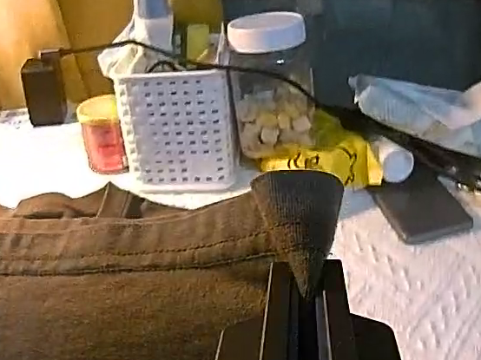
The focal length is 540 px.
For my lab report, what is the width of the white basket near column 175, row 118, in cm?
My estimate is 9.7 centimeters.
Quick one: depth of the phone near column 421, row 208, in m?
Depth: 0.426 meters.
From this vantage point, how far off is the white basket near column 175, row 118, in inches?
17.0 inches.
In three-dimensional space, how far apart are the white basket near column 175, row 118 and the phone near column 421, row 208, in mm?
It comes to 213 millimeters.
